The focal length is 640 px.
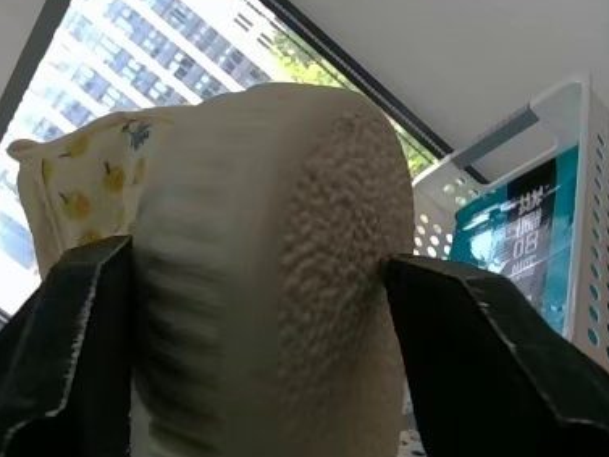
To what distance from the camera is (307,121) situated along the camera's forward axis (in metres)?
0.098

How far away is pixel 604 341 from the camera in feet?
1.110

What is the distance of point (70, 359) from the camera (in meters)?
0.063

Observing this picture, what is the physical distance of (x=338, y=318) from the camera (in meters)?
0.100

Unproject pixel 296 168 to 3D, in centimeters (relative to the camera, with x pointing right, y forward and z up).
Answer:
(-0.1, 9.2, 0.9)

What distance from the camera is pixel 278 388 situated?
3.60 inches

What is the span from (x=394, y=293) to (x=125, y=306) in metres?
0.043

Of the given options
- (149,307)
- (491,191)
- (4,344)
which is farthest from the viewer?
(491,191)

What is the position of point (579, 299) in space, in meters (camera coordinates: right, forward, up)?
(0.138, 0.344, -0.036)

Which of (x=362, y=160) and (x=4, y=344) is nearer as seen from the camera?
(x=4, y=344)

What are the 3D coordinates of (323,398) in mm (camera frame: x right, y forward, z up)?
(3, 99, -26)

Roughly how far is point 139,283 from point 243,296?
0.017 metres

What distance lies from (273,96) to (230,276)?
0.034m

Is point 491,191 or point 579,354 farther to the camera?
point 491,191

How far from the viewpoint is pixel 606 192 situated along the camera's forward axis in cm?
40.8

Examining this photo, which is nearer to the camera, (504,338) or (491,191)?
(504,338)

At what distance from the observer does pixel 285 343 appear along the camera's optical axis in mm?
91

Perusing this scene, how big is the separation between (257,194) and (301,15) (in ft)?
3.033

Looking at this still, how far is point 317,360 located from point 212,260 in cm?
2.3

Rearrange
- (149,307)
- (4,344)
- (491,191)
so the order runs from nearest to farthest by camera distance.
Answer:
(4,344) → (149,307) → (491,191)

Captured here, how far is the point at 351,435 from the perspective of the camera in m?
0.107

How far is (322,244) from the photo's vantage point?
9.7cm
